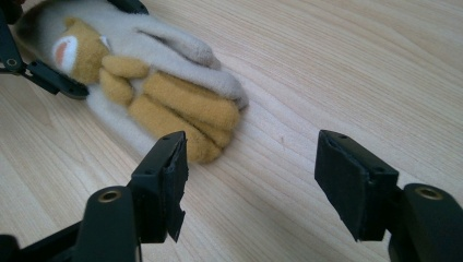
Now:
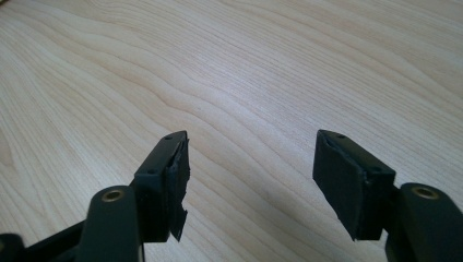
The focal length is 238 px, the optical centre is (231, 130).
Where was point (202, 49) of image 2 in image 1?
[218, 25]
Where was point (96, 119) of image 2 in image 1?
hidden
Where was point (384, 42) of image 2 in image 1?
[377, 16]
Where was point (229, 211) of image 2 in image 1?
[251, 153]
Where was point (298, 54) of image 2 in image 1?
[303, 27]
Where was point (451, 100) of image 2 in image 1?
[433, 62]
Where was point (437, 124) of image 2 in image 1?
[422, 81]
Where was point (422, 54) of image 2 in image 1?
[408, 25]
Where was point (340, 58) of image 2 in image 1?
[339, 30]
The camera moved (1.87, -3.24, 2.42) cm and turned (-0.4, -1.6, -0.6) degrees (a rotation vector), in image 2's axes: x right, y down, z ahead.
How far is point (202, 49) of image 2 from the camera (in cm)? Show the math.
Same point in image 1: (218, 25)
Lens distortion: small
Corrected for the turn = (218, 25) rotated by (0.4, 1.6, 0.6) degrees = (226, 23)
Disparity in y = 23 - 49 = -26 px
Pixels from centre = 23 - 130 = -107 px
Depth = (focal length * move down - pixels from centre * move ahead) / disparity = (238 * (-3.24) - (-107) * 2.42) / (-26) = (-771.12 - (-258.94)) / (-26) = -512.18 / (-26) = 19.7 cm
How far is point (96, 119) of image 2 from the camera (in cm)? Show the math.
Same point in image 1: hidden, so can't triangulate
Depth by eye: about 17.8 cm
